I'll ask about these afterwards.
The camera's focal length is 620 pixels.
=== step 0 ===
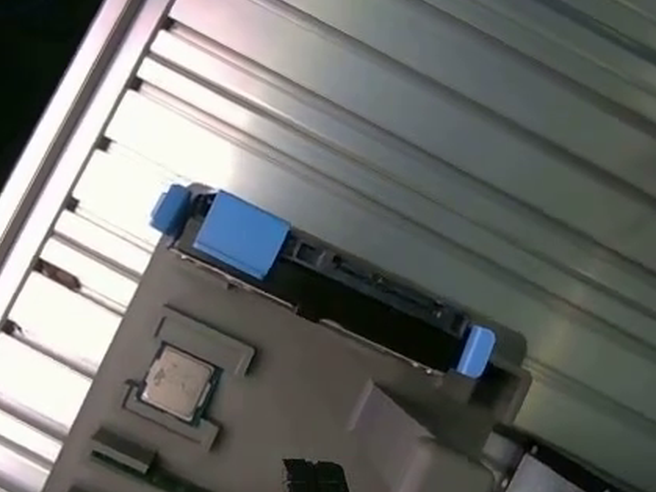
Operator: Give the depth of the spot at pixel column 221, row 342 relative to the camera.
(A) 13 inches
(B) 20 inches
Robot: A
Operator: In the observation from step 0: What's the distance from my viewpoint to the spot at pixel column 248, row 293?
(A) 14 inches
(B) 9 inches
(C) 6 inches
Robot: A
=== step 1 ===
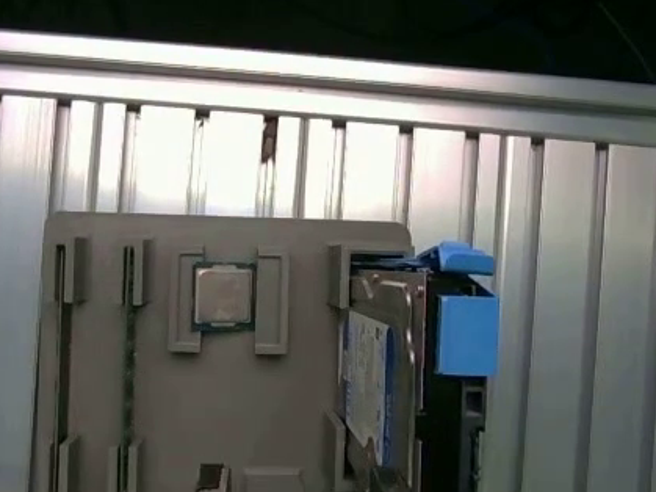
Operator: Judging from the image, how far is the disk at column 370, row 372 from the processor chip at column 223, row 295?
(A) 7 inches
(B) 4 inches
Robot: B
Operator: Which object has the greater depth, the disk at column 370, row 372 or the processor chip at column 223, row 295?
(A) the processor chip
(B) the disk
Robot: A
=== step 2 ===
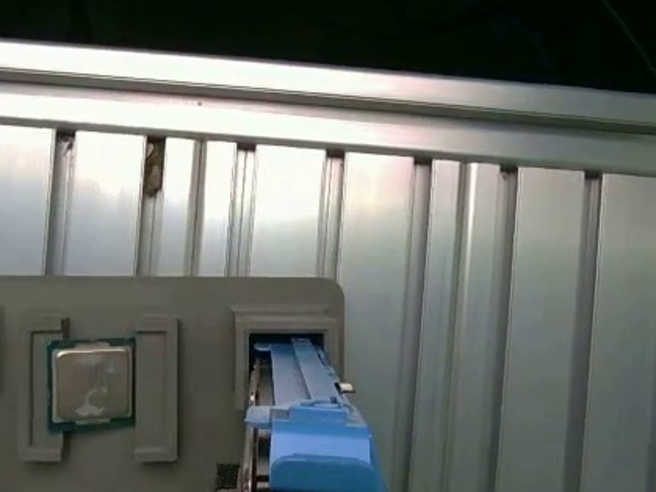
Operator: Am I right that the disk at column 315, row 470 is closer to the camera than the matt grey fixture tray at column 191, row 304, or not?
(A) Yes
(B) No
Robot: A
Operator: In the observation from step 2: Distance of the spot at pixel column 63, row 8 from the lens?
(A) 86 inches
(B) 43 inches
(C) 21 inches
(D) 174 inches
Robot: B
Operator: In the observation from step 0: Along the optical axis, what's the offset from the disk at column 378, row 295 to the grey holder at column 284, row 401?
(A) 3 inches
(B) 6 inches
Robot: B
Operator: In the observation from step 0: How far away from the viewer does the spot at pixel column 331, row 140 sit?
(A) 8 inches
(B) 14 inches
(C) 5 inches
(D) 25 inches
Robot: B
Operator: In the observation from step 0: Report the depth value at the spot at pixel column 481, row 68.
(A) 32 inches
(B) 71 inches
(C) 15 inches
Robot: C
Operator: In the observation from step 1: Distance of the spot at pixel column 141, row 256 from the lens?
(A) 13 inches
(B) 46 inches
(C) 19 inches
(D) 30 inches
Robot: A
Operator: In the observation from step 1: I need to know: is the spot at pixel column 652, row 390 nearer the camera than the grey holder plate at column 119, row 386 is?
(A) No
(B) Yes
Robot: A
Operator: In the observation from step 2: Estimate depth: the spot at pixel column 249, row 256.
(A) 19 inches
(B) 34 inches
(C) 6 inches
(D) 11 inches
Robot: D
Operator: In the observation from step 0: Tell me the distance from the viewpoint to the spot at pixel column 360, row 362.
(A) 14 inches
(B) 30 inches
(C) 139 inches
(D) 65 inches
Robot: A
